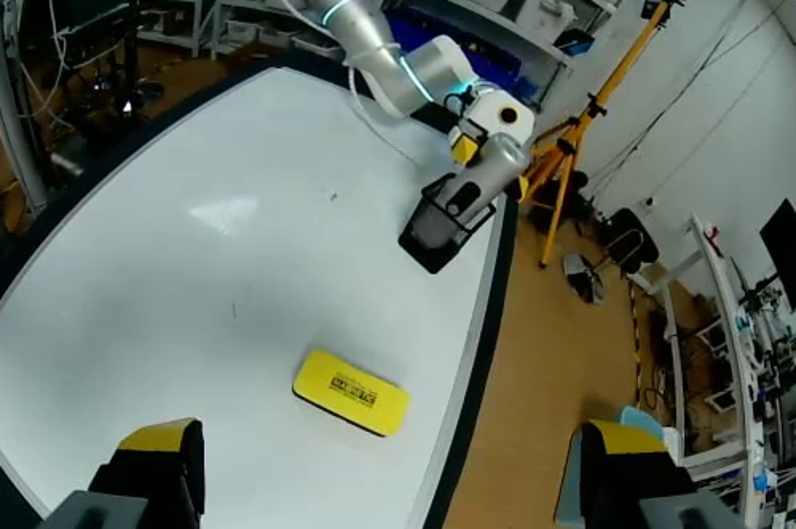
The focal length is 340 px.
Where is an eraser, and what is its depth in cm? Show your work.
Location: (351, 392)
Endpoints: (300, 367), (404, 420)
Size in the image = sqrt((404 - 300)^2 + (420 - 367)^2) = 117 px
Physical size: about 11.2 cm
Depth = focal length * physical size / size in the image = 340 * 11.2 / 117 = 32.5 cm
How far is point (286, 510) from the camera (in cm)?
24.8
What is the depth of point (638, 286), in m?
2.126
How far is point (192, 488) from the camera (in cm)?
6.2
